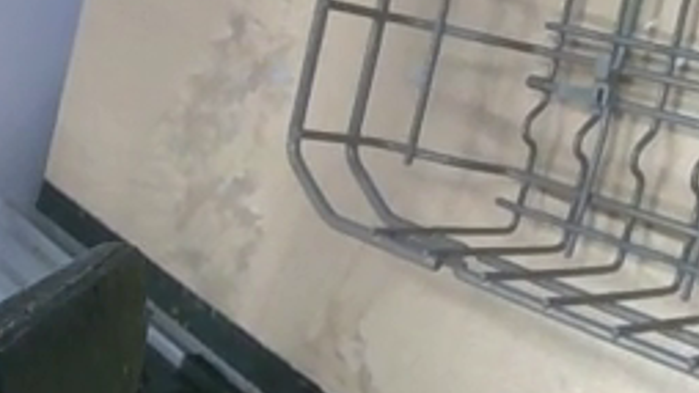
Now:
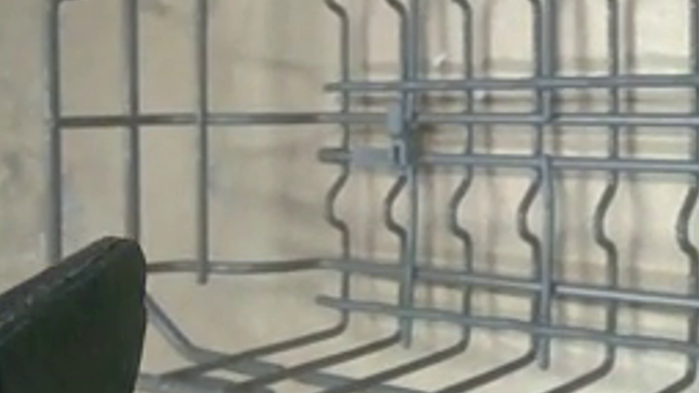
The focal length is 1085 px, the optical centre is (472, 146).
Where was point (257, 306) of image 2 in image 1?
[435, 195]
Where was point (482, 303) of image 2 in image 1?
[639, 235]
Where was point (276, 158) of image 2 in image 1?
[480, 74]
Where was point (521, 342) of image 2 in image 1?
[666, 275]
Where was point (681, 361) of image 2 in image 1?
out of view
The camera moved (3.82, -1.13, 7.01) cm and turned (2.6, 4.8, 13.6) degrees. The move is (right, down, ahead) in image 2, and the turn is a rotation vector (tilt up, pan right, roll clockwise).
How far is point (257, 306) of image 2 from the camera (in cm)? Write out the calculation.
In image 1: (435, 195)
Lens distortion: small
Corrected for the turn = (435, 195) rotated by (-2.6, -4.8, -13.6) degrees = (363, 263)
Shift in x = 363 - 257 = 106 px
Pixels from centre = 363 - 472 = -109 px
Depth = (focal length * move right - pixels from centre * move ahead) / shift = (1085 * 3.82 - (-109) * 7.01) / 106 = (4144.7 - (-764.09)) / 106 = 4908.79 / 106 = 46.3 cm
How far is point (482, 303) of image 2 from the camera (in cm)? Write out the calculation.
In image 1: (639, 235)
Lens distortion: small
Corrected for the turn = (639, 235) rotated by (-2.6, -4.8, -13.6) degrees = (570, 252)
Shift in x = 570 - 482 = 88 px
Pixels from centre = 570 - 472 = 98 px
Depth = (focal length * move right - pixels from centre * move ahead) / shift = (1085 * 3.82 - 98 * 7.01) / 88 = (4144.7 - 686.98) / 88 = 3457.72 / 88 = 39.3 cm
